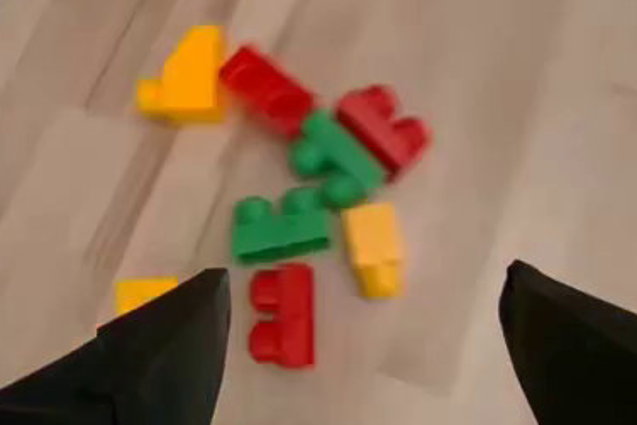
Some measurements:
> Sorting the yellow block at (180, 99) and the red block at (282, 287) by pixel x in ascending order, which comes first, the red block at (282, 287) or the yellow block at (180, 99)?
The yellow block
> Of the right or left border of the picture, which does the yellow block at (180, 99) sit nearer to?
Left
